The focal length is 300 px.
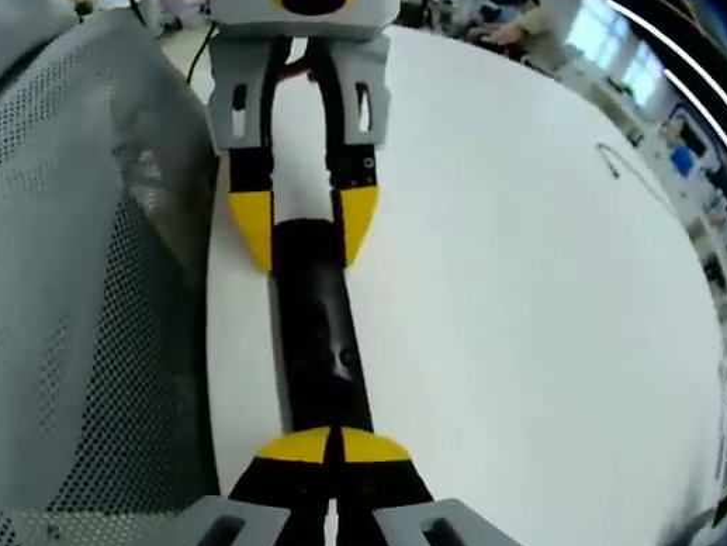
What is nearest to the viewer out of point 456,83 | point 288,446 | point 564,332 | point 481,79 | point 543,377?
point 288,446

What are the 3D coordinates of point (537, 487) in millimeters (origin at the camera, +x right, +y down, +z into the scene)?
(123, 140, 134)

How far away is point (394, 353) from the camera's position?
0.534 feet

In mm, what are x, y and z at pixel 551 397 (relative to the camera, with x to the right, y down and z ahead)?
(137, 85, 167)

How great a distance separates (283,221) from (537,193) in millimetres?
261

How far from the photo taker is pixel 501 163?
0.280 meters

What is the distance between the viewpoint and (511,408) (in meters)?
0.159

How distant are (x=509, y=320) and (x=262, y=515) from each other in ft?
0.623

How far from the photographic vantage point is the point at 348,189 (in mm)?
154

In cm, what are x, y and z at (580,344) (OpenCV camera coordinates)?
(18.1, 5.6, 19.3)

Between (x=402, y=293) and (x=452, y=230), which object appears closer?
(x=402, y=293)

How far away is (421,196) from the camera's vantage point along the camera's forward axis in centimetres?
22.7

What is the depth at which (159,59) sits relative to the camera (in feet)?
0.467

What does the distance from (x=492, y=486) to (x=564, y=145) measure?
477 mm

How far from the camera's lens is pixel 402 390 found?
15.4 centimetres

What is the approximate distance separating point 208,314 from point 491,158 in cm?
29.8

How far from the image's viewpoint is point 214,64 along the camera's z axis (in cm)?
10.7

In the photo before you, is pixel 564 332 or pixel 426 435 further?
pixel 564 332

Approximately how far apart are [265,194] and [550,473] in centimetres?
25.5

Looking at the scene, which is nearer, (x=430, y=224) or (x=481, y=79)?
(x=430, y=224)

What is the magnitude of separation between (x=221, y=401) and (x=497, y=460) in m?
0.163

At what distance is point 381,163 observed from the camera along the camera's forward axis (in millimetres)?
237

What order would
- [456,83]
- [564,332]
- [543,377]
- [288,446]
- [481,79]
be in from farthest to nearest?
1. [481,79]
2. [456,83]
3. [564,332]
4. [543,377]
5. [288,446]
